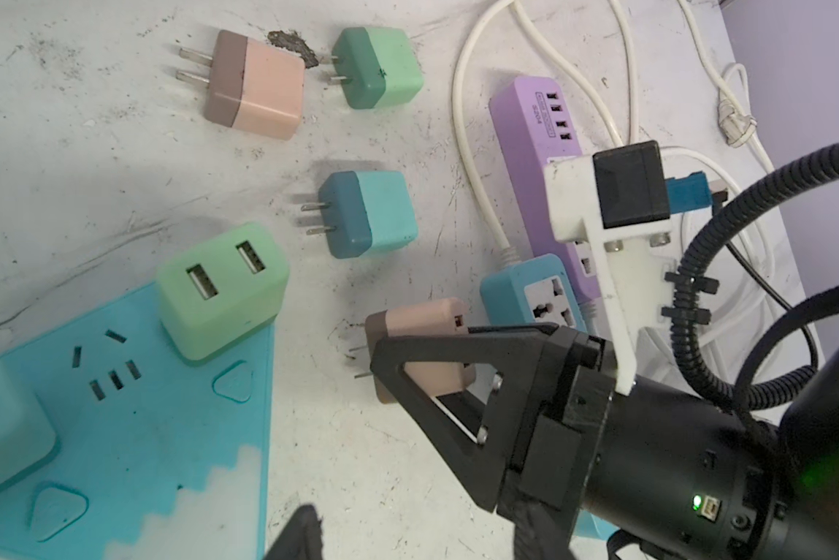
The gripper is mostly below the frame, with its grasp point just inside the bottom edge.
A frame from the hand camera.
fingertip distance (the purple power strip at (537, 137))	0.300 metres.
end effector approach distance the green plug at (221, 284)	0.086 metres.
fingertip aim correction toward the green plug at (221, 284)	0.069 metres to the left; 0.003 metres up.
